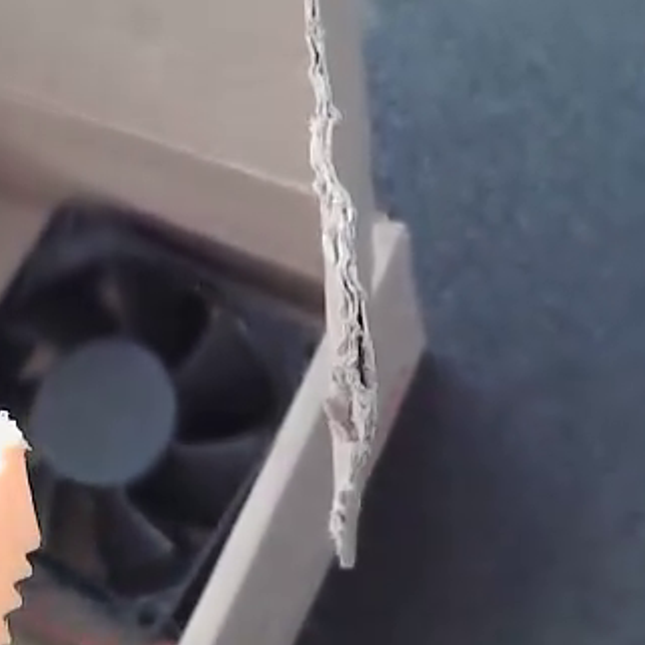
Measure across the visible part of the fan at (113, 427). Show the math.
Real span ≈ 8.4 cm
Edges: (42, 541), (205, 281)
Span in pixels = √((205 - 42)² + (541 - 281)²) = 307 px
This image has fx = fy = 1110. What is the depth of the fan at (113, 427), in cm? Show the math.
Distance = focal length · real span / span in pixels = 1110 · 8.4 / 307 = 30.4 cm
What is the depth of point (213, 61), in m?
0.211
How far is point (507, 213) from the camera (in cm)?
32.7
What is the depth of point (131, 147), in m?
0.264
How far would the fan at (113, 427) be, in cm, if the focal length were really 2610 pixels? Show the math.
Distance = focal length · real span / span in pixels = 2610 · 8.4 / 307 = 71.4 cm
